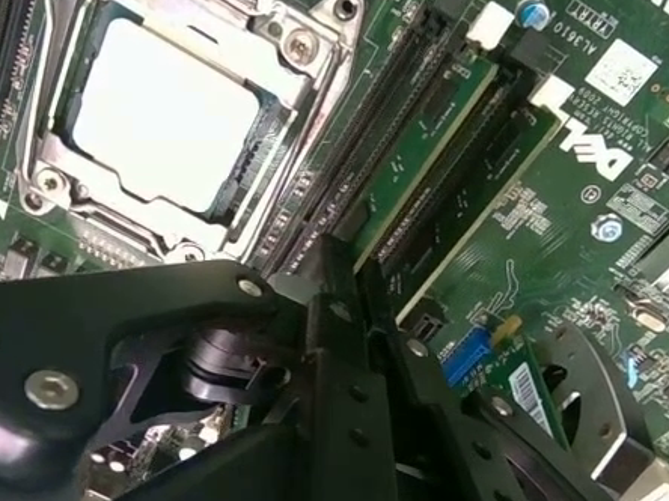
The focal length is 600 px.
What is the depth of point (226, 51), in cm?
15.0
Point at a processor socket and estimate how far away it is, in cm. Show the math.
Pixel: (189, 91)
Edges: (41, 81), (323, 129)
Size in the image = √((323 - 41)² + (129 - 81)²) = 286 px
True size ≈ 7.9 cm
Depth = focal length × true size / size in the image = 600 × 7.9 / 286 = 16.6 cm
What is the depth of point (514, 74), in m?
0.14
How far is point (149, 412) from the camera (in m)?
0.10
